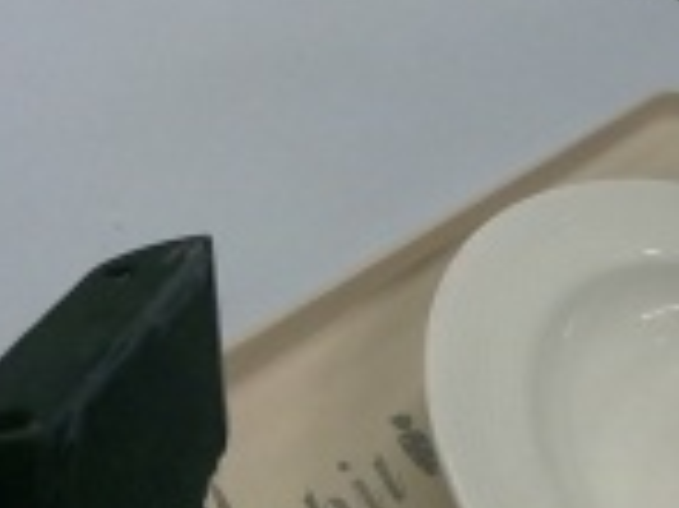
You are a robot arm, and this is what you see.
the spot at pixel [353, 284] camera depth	30 centimeters.
